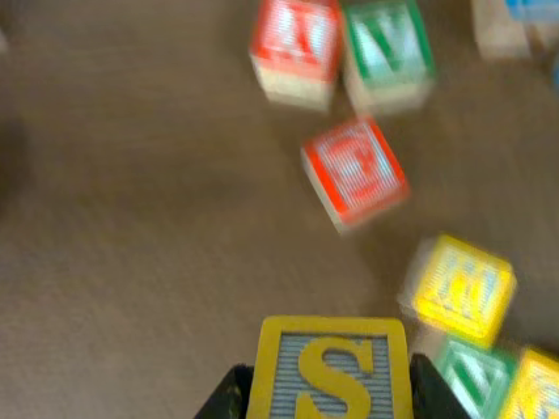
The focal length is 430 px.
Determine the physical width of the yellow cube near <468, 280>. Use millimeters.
Close to 34 millimeters.
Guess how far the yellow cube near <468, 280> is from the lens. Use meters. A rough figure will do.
The yellow cube near <468, 280> sits about 0.16 meters away.
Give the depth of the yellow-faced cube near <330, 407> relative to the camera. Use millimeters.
Approximately 78 millimeters.
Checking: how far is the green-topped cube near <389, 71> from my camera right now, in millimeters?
I'd say 168 millimeters.
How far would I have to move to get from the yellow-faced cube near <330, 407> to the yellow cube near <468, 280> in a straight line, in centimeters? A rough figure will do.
It's about 10 centimeters.
